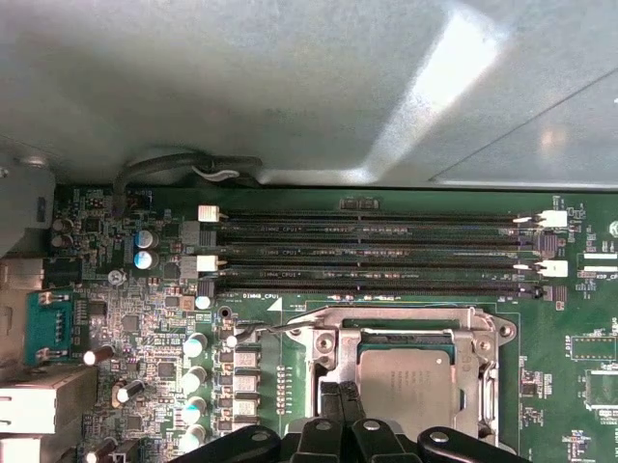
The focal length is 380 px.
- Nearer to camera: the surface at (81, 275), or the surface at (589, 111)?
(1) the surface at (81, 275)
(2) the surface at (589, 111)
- 2
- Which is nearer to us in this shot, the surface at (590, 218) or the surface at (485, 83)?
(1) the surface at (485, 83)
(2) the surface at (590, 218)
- 1
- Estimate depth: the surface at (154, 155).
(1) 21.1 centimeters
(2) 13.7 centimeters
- 2
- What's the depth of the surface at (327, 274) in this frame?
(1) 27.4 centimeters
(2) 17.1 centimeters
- 2
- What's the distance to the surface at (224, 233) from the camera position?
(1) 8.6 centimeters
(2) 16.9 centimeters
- 2
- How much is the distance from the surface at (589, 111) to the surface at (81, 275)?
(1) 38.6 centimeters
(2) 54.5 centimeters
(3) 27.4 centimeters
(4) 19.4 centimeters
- 4
